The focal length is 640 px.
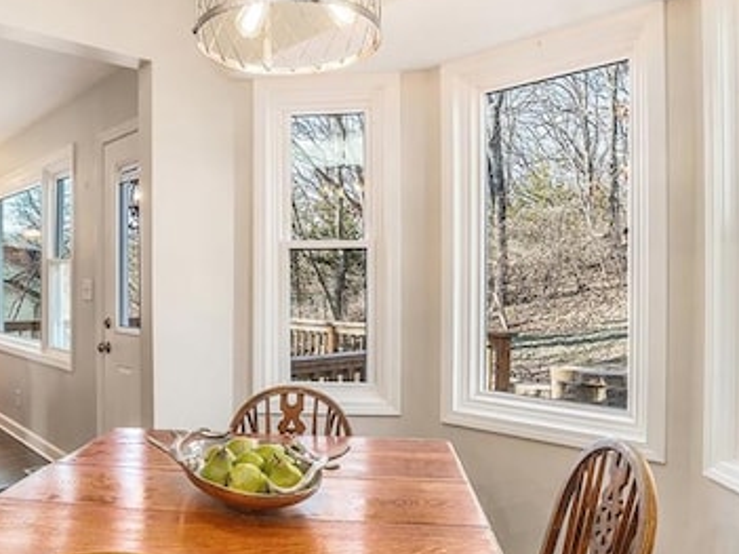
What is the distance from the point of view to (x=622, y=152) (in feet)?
7.99

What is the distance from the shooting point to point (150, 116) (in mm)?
2741

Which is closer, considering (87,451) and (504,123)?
(87,451)

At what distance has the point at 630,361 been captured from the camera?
2.36 m

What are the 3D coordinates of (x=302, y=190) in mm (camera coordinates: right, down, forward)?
(-326, -402, 3010)

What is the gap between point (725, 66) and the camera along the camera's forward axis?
6.83 feet

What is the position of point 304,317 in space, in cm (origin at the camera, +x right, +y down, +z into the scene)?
(-32, 19, 301)

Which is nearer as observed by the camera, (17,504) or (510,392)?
(17,504)

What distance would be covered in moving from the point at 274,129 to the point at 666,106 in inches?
63.2

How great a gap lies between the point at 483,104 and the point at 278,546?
2101 millimetres

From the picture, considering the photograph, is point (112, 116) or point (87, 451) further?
point (112, 116)

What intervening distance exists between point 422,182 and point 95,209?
226 centimetres

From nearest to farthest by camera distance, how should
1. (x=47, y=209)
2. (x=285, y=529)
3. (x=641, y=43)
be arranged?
(x=285, y=529), (x=641, y=43), (x=47, y=209)

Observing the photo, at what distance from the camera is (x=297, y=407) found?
2334mm

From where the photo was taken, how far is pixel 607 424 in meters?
2.38

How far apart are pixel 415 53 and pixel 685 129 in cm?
106

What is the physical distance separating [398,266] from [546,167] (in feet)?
2.37

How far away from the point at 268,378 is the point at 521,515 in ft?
4.00

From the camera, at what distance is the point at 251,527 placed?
1.31 meters

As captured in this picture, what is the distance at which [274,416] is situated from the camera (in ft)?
9.76

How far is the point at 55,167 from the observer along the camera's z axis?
14.8 feet

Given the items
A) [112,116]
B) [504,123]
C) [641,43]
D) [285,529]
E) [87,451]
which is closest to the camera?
[285,529]

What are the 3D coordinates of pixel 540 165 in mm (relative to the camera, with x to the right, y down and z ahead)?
(672, -443, 2666)
